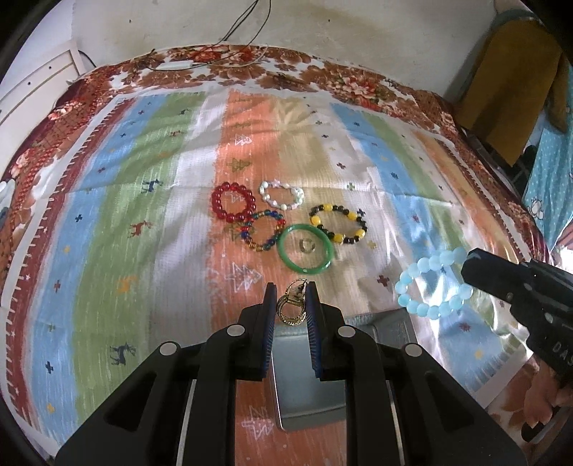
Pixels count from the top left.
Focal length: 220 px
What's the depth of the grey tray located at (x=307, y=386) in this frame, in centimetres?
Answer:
Around 19.2 centimetres
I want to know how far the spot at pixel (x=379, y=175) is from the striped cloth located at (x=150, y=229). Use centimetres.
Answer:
Around 42.7 centimetres
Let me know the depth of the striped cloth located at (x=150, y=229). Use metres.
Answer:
Around 0.252 metres
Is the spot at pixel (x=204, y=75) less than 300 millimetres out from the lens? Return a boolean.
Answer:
False
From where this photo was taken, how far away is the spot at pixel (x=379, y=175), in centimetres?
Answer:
Around 42.2 centimetres
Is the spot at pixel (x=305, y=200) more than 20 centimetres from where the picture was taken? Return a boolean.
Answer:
True
